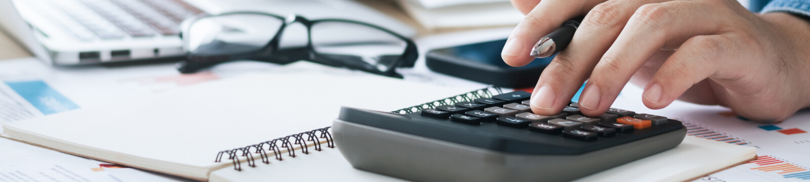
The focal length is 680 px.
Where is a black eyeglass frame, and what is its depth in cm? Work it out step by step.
Location: (310, 50)
Edge pixels: (184, 44), (417, 52)
Span in the image = √((417 − 184)² + (52 − 44)²) = 233 px
Actual span ≈ 14.3 cm
Distance = focal length × actual span ÷ span in the image = 680 × 14.3 ÷ 233 = 41.7 cm
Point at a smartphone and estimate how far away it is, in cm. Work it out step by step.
Location: (485, 64)
Edge pixels: (425, 55), (540, 73)
Span in the image = √((540 − 425)² + (73 − 55)²) = 116 px
Actual span ≈ 6.5 cm
Distance = focal length × actual span ÷ span in the image = 680 × 6.5 ÷ 116 = 38.1 cm
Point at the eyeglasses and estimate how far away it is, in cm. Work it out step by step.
Location: (315, 48)
Edge pixels: (180, 36), (415, 48)
Span in the image = √((415 − 180)² + (48 − 36)²) = 235 px
Actual span ≈ 15.1 cm
Distance = focal length × actual span ÷ span in the image = 680 × 15.1 ÷ 235 = 43.7 cm
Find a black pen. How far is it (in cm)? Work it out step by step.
Location: (557, 39)
Edge pixels: (533, 56), (584, 17)
Span in the image = √((584 − 533)² + (56 − 17)²) = 64 px
Actual span ≈ 2.3 cm
Distance = focal length × actual span ÷ span in the image = 680 × 2.3 ÷ 64 = 24.4 cm
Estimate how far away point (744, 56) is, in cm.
25.0
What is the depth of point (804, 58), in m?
0.286
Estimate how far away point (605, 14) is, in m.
0.254
